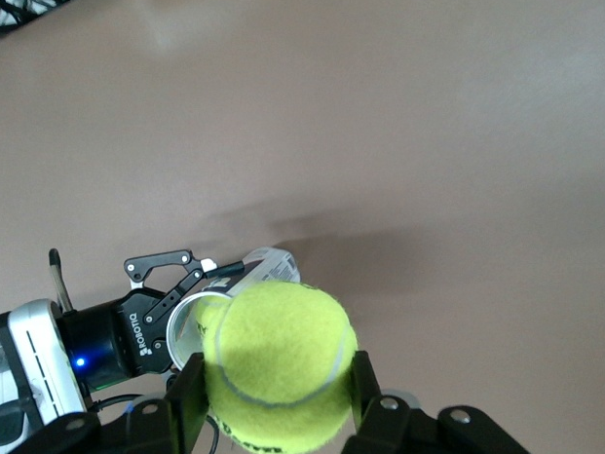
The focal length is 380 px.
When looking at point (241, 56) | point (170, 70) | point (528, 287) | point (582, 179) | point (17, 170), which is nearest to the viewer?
point (582, 179)

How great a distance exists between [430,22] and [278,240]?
30.0 cm

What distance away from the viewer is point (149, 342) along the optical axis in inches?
14.08

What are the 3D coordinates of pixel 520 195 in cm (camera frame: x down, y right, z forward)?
(-3.4, 23.4, 40.2)

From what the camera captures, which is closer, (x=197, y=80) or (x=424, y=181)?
(x=424, y=181)

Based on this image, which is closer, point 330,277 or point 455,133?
point 455,133

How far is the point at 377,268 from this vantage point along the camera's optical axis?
461 mm

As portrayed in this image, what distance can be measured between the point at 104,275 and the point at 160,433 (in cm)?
55.4

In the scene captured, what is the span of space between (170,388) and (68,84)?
566 millimetres

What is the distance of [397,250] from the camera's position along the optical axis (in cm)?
45.0

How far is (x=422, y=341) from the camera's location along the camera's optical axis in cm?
46.2

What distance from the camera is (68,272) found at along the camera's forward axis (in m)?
0.604

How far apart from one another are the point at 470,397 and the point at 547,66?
38.2 centimetres

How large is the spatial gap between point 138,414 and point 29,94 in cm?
63.0

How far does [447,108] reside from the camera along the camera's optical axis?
0.406m

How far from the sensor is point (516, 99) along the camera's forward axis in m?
0.386

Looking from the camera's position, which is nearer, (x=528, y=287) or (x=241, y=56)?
(x=528, y=287)

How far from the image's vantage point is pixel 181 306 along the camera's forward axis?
320 millimetres

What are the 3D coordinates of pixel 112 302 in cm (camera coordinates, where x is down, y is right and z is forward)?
(7.2, -18.0, 35.5)

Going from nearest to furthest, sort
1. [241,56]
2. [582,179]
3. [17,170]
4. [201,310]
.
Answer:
1. [201,310]
2. [582,179]
3. [241,56]
4. [17,170]

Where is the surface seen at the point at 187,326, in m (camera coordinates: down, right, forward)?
(0.089, -0.103, 0.335)

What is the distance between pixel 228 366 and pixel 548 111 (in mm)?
407

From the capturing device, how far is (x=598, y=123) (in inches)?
14.57
